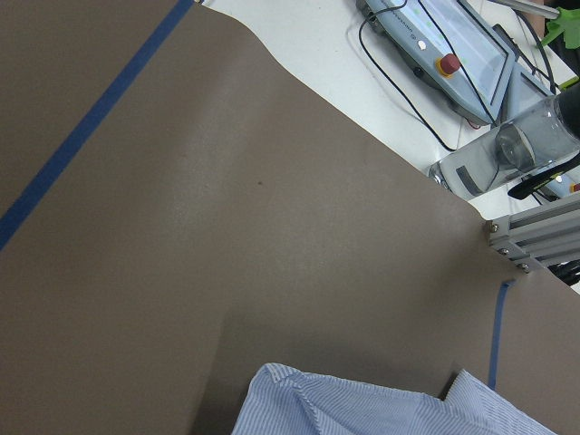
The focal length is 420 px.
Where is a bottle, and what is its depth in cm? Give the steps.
Location: (540, 138)
Edges: (501, 125), (526, 174)
Size in the image = sqrt((526 - 501)**2 + (174 - 125)**2) = 55 px
Actual size ~ 6.6 cm
Depth = focal length * actual size / size in the image = 420 * 6.6 / 55 = 50.4 cm
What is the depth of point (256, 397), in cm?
27.2
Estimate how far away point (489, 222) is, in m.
0.45
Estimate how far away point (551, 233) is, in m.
0.40
